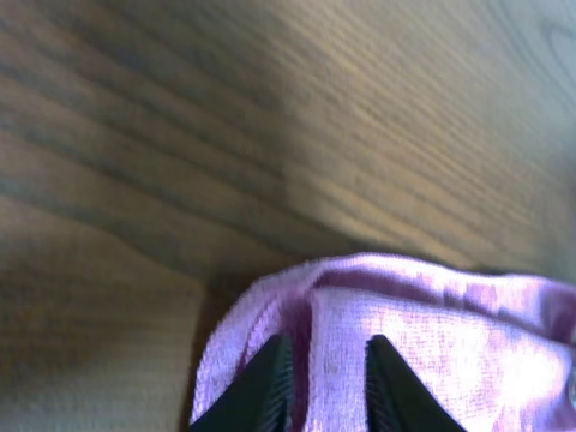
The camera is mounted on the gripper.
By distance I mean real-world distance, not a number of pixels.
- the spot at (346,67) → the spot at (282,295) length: 104 mm.
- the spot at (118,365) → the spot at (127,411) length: 14 mm.
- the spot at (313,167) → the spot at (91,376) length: 103 mm.
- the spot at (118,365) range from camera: 118 mm.
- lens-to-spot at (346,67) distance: 173 mm.
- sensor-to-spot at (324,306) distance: 144 mm.
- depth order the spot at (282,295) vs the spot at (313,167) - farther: The spot at (313,167).
